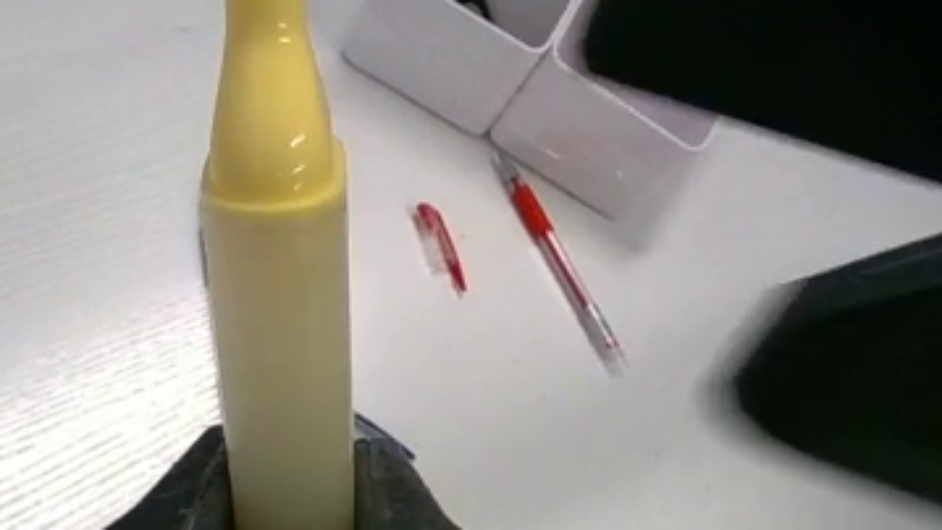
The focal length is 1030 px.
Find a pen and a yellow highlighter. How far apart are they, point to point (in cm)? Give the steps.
Pen: at (526, 200), depth ~ 54.7 cm
Yellow highlighter: at (274, 182), depth ~ 9.3 cm
Difference in the image plane ~ 12.0 cm
Depth difference = 54.7 - 9.3 = 45.4 cm
Straight-line distance = sqrt(difference in the image plane**2 + depth difference**2) = sqrt(12.0**2 + 45.4**2) = 47.0 cm
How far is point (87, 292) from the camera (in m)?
0.441
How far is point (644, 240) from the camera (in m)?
0.572
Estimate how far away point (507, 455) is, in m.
0.475
